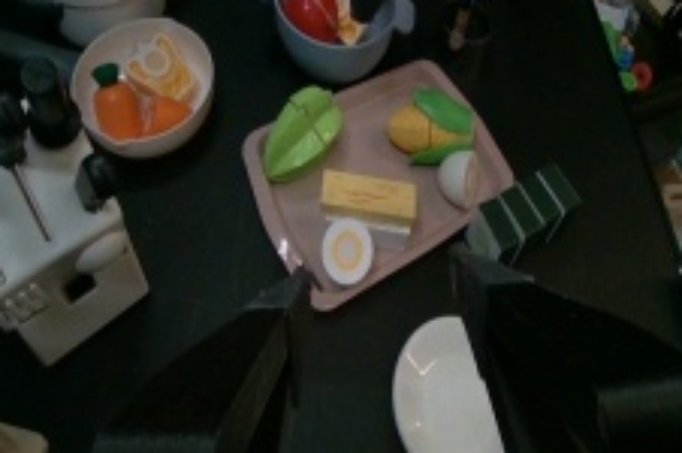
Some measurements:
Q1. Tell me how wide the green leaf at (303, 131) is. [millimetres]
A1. Around 49 millimetres

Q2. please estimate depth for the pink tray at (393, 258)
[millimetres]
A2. Around 387 millimetres

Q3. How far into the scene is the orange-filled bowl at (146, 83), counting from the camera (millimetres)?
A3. Around 410 millimetres

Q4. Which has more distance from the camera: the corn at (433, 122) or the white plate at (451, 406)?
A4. The corn

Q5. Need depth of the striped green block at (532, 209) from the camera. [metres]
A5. Around 0.395 metres

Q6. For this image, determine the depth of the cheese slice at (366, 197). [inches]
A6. Around 14.9 inches

